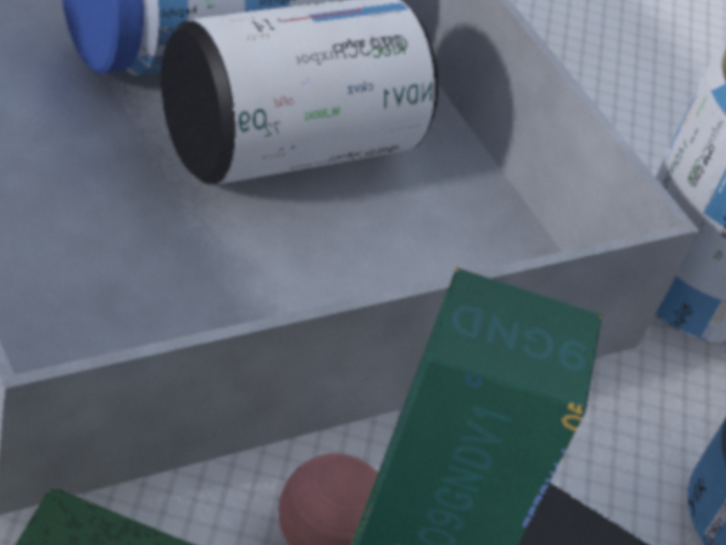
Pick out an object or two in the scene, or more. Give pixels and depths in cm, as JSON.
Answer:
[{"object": "ball", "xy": [325, 507], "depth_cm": 56.1}]

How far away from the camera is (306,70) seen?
682mm

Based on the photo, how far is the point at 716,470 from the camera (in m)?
0.620

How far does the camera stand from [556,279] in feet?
2.077

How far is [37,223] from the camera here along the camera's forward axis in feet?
2.217

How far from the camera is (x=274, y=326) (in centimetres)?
56.6

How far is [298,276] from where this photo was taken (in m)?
0.689

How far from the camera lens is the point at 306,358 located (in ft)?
1.937

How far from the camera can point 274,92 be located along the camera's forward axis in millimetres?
674
